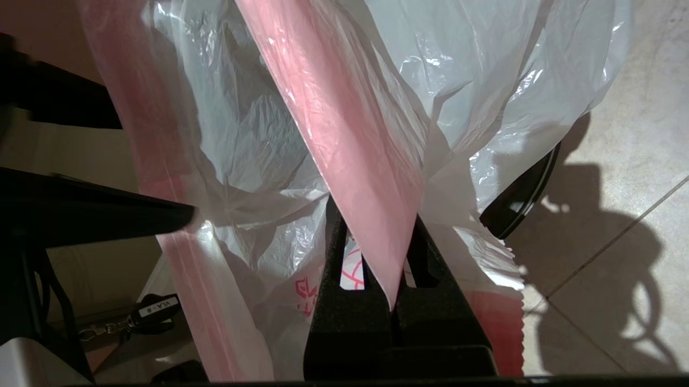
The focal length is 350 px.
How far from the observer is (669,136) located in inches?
15.29

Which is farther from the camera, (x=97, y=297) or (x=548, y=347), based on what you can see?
(x=97, y=297)

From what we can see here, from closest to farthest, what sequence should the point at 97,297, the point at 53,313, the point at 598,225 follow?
the point at 53,313 < the point at 598,225 < the point at 97,297

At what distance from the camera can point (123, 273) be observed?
101.1cm

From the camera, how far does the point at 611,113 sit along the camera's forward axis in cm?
42.1

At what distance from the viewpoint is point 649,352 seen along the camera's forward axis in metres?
0.39

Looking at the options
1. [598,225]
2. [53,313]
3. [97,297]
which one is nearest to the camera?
[53,313]

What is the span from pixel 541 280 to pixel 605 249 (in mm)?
83

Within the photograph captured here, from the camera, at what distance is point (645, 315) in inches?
15.44

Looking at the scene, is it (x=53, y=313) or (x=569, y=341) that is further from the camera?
(x=569, y=341)

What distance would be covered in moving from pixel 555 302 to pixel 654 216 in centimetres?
14.9

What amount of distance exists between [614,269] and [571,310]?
7.2 cm

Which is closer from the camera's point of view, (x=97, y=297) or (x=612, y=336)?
(x=612, y=336)

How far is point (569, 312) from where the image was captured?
1.421 ft

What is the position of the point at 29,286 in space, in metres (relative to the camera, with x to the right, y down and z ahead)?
(-0.302, 0.090, 0.328)

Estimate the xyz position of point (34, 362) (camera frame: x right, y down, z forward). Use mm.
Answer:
(-264, 144, 293)

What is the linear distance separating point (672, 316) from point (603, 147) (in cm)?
20.3

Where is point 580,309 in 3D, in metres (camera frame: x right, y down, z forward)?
(0.291, 0.145, 0.427)

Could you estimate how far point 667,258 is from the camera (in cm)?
38.5

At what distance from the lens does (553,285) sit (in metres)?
0.45

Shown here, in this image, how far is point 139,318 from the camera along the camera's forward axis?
38.9 centimetres

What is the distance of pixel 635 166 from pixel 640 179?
0.052ft

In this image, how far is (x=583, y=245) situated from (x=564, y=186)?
0.08 m
